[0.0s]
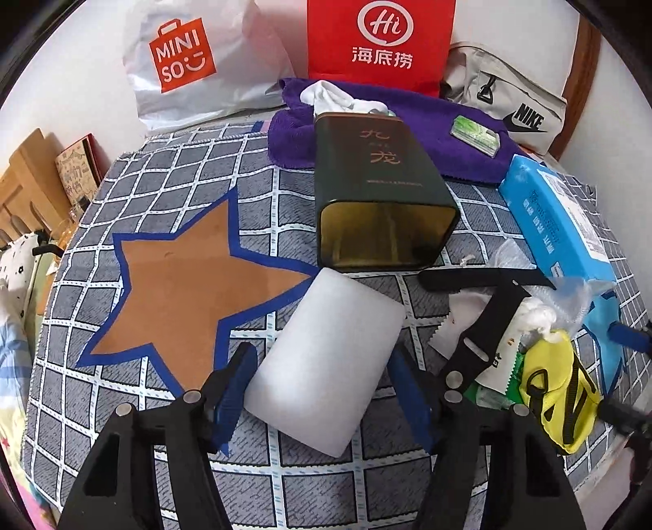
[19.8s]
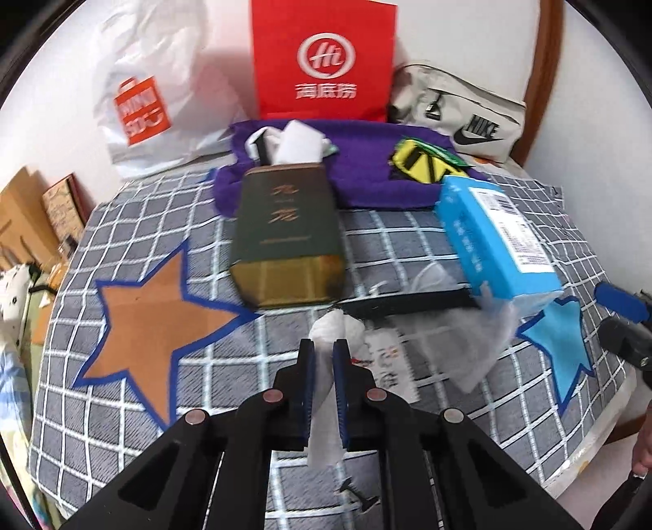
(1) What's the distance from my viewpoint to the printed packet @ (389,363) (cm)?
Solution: 17.6
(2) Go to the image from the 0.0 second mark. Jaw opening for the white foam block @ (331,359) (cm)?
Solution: 5.1
